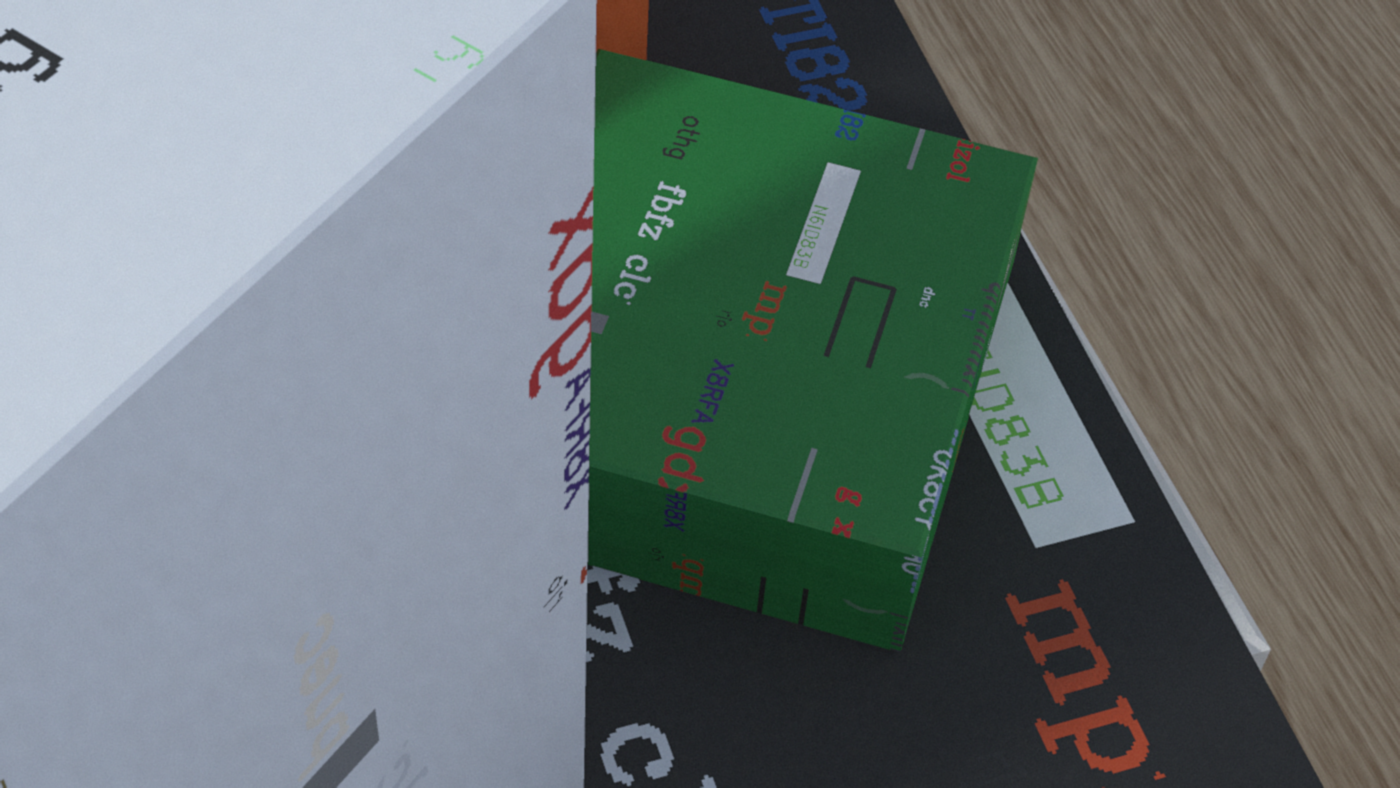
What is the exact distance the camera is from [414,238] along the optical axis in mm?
208

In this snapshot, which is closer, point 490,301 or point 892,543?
point 490,301

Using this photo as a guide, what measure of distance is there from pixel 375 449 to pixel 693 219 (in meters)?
0.157

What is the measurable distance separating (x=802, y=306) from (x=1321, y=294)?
1.218 m

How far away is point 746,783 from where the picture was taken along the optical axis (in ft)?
1.129

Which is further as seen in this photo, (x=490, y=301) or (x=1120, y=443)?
(x=1120, y=443)

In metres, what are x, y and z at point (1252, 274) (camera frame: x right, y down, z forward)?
(0.365, -0.079, 1.524)

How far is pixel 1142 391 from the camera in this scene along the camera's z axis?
1.459 m

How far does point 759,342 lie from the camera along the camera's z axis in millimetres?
359

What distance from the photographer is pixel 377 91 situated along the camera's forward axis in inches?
7.93

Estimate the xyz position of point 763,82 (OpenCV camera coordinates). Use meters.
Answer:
(0.012, -0.059, 0.434)

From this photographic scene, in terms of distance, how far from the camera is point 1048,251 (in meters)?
1.528

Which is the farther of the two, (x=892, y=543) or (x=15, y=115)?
(x=892, y=543)

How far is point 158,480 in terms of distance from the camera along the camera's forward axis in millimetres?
191

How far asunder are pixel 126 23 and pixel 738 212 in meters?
0.180

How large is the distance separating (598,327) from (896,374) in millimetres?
47

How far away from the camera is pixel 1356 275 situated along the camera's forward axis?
1.528 metres
